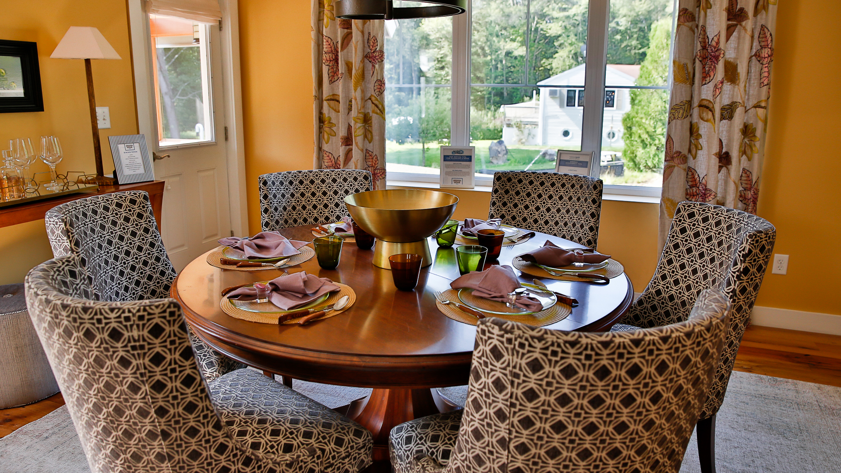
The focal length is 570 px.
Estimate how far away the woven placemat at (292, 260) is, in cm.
189.8
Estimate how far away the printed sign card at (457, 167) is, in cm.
361.1
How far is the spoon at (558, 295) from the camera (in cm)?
147.8
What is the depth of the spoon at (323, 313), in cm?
142.6
